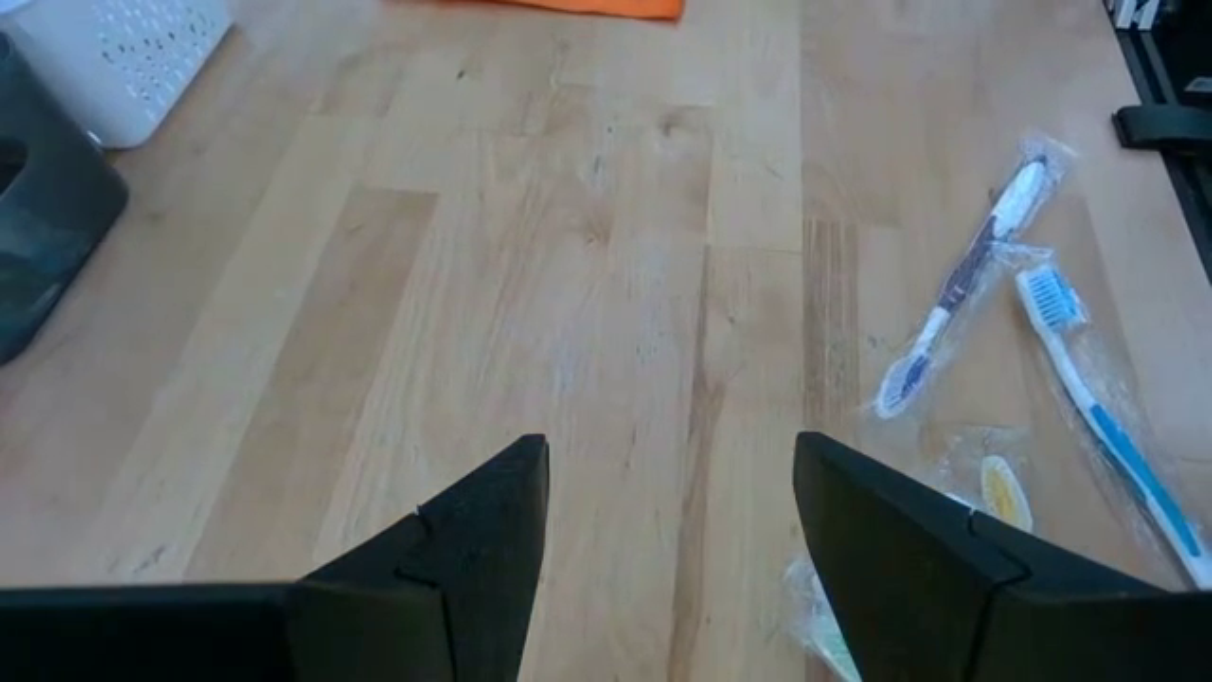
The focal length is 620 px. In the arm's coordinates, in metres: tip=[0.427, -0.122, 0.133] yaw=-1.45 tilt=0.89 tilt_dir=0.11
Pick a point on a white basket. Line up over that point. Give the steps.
White basket: pixel (116, 53)
Where the gripper would land: (634, 587)
Offset right in the picture ≈ -0.260 m
Offset up in the picture ≈ 0.246 m
Picture right, in the arm's axes = (cos(yaw), sin(yaw)) = (cos(-1.45), sin(-1.45)) = (0.121, -0.993)
Picture up, in the arm's axes = (-sin(yaw), cos(yaw)) = (0.993, 0.121)
Move = offset right × picture right + offset up × picture up = -0.260 × (0.121, -0.993) + 0.246 × (0.993, 0.121) = (0.213, 0.288) m
Goal = tip + move = (0.427, -0.122) + (0.213, 0.288) = (0.640, 0.166) m
Distance to move = √(0.213² + 0.288²) = 0.358 m
Lined up to begin with (within 0.02 m)? 0.358 ≥ 0.02, so no
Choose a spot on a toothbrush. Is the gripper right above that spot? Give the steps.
Toothbrush: pixel (902, 381)
Where the gripper would land: (634, 587)
Offset right in the picture ≈ 0.115 m
Offset up in the picture ≈ 0.081 m
Picture right, in the arm's axes = (cos(yaw), sin(yaw)) = (cos(-1.45), sin(-1.45)) = (0.121, -0.993)
Picture up, in the arm's axes = (-sin(yaw), cos(yaw)) = (0.993, 0.121)
Move = offset right × picture right + offset up × picture up = 0.115 × (0.121, -0.993) + 0.081 × (0.993, 0.121) = (0.094, -0.104) m
Goal = tip + move = (0.427, -0.122) + (0.094, -0.104) = (0.521, -0.226) m
Distance to move = √(0.094² + (-0.104)²) = 0.140 m
Lined up (within 0.02 m)? 0.140 ≥ 0.02, so no
